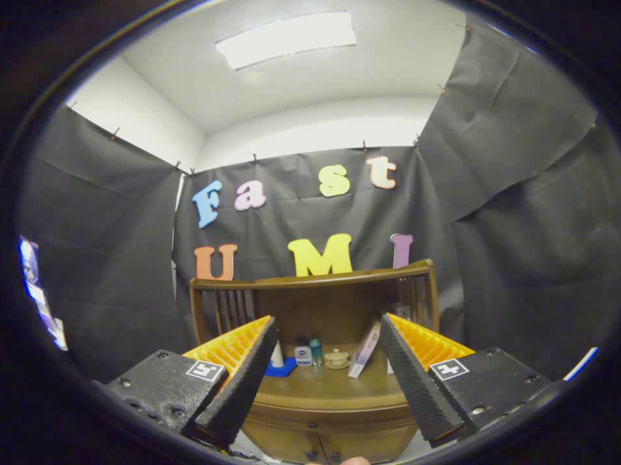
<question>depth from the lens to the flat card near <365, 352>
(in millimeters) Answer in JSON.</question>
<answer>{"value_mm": 485}</answer>
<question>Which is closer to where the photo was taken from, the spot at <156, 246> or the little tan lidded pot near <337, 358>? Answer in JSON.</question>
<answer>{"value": "little tan lidded pot near <337, 358>"}</answer>
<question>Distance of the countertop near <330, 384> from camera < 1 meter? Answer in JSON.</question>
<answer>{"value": true}</answer>
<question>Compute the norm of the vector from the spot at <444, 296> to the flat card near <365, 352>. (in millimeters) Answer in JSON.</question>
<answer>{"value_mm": 704}</answer>
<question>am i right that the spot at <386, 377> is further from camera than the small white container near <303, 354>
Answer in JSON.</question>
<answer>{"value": false}</answer>
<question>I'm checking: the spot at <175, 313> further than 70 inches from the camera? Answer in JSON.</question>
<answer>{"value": false}</answer>
